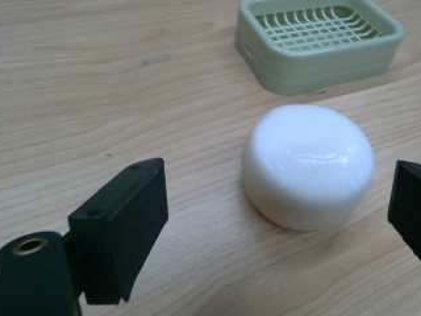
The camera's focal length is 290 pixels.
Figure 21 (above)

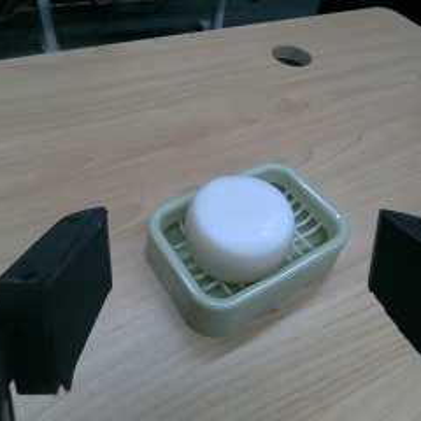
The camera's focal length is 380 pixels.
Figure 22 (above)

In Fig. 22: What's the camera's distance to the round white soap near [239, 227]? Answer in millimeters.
219 mm
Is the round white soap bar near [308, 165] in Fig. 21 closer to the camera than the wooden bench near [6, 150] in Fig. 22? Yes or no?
yes
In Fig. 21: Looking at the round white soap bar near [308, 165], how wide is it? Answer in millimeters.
61 mm
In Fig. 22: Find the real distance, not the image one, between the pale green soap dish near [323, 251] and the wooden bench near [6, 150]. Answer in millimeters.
258 mm
